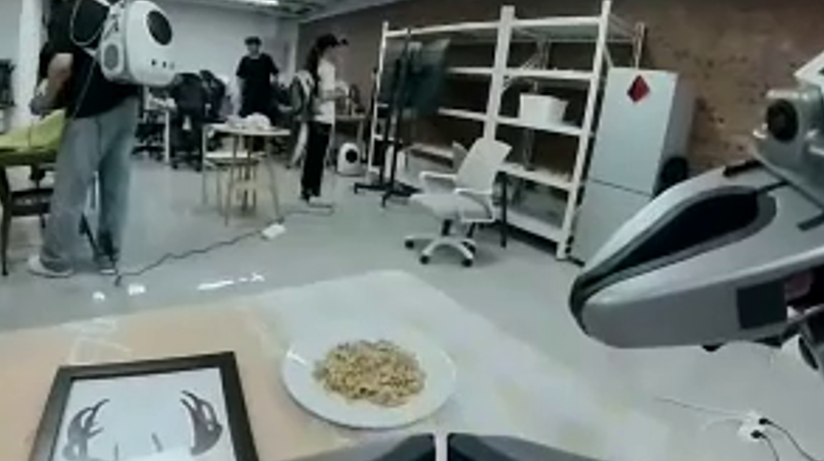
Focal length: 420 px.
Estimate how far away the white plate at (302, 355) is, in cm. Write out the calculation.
True span ~ 15.4 cm
Opposite edges: (282, 375), (454, 375)
Apparent span = 454 - 282 = 172 px
Depth = focal length * true span / apparent span = 420 * 15.4 / 172 = 37.6 cm
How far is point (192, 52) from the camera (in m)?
5.22
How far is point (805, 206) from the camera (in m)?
0.13
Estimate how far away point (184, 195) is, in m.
3.62
